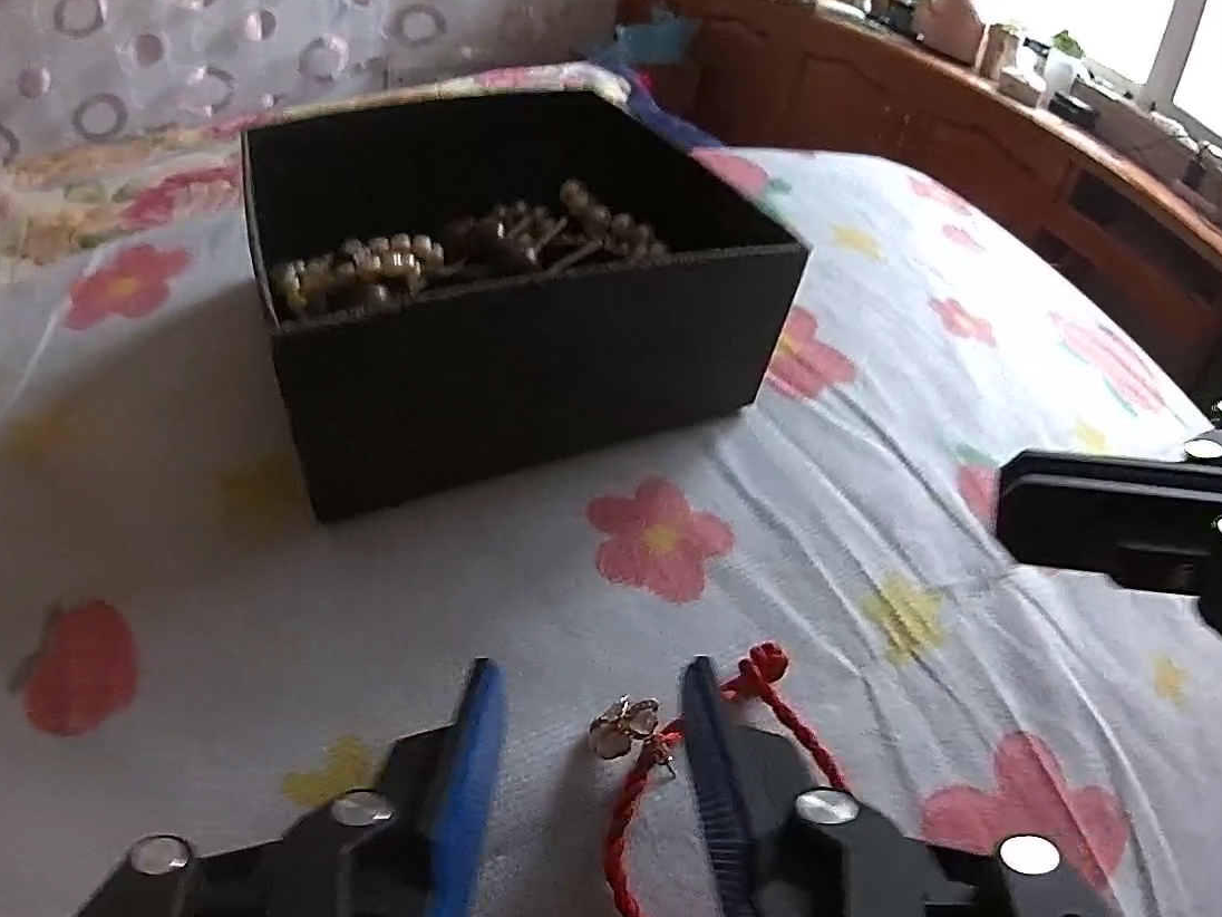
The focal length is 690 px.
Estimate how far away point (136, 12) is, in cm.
110.7
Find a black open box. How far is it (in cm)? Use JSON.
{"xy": [529, 373], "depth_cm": 14.7}
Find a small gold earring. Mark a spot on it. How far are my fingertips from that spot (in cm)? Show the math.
Where the fingertips would meet: pixel (593, 685), depth ≈ 13.1 cm
Small gold earring: pixel (623, 725), depth ≈ 12.7 cm
Forward = object depth − fingertip depth = 12.7 − 13.1 = -0.4 cm
Right of the fingertips ≈ 0.6 cm
Down from the fingertips ≈ 0.7 cm
Total distance = √(forward² + right² + down²) = √((-0.4)² + 0.6² + 0.7²) = 1.0 cm
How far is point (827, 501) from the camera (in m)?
0.18
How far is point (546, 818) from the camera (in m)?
0.12
